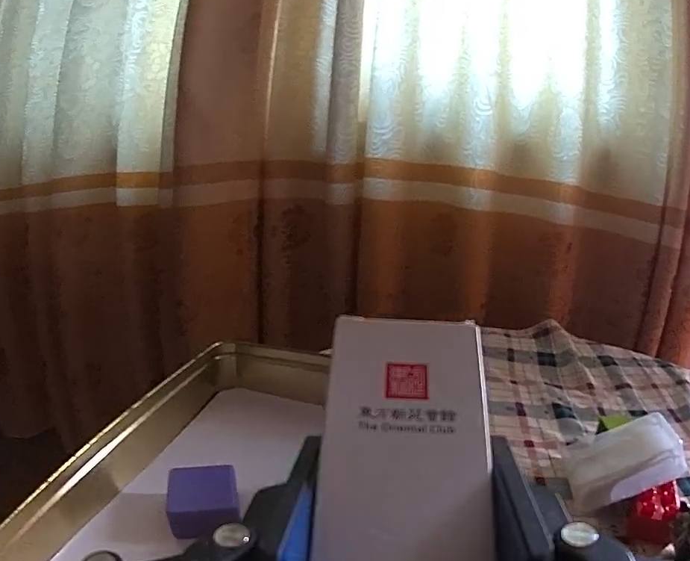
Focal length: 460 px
does the spot at pixel (x=357, y=466) sit further than 5.1 cm away from the lens Answer: Yes.
Which one is more in the foreground, the spot at pixel (x=222, y=296) or the tall grey card box at pixel (x=407, y=473)? Tell me briefly. Answer: The tall grey card box at pixel (x=407, y=473) is nearer.
Does the spot at pixel (x=421, y=1) or the spot at pixel (x=30, y=426) sit farther from the camera? Tell me briefly. Answer: Farther: the spot at pixel (x=30, y=426)
is the spot at pixel (x=293, y=310) nearer to camera compared to the spot at pixel (x=442, y=31) Answer: No.
Looking at this photo, what's the depth of the spot at pixel (x=192, y=284)? Tell me briefly. Answer: It's roughly 71.9 cm from the lens.
So how far is the tall grey card box at pixel (x=407, y=473) from the spot at pixel (x=442, y=31)? Tell me briefly. Answer: It's about 74.1 cm.
